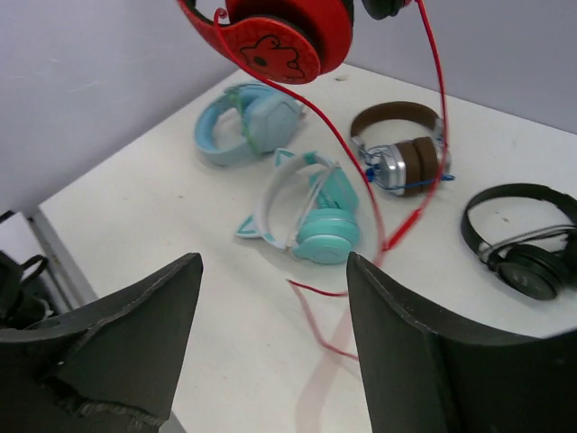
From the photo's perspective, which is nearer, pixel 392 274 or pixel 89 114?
pixel 392 274

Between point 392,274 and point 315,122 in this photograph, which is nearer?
point 392,274

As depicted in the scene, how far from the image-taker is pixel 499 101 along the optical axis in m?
0.62

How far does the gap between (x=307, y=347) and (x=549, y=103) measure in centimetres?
53.7

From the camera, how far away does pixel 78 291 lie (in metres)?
0.58

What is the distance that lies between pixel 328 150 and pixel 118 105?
47.6 cm

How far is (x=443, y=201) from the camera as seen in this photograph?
1.741 ft

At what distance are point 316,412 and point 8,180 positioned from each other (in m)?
0.72

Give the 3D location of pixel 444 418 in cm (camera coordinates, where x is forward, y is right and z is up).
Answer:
(6.6, 3.0, -3.7)

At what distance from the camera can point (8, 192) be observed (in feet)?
2.29

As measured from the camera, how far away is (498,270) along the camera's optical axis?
0.42 meters

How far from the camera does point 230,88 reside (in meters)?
0.68

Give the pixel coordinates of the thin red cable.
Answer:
(443, 91)

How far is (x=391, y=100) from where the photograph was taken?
0.70 m

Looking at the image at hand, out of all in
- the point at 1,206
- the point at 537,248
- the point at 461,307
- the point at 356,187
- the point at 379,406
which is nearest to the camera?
the point at 379,406

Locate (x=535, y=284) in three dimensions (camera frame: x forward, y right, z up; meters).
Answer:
(0.391, 0.276, -0.070)

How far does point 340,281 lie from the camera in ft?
1.59

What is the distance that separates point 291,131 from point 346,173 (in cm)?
13.9
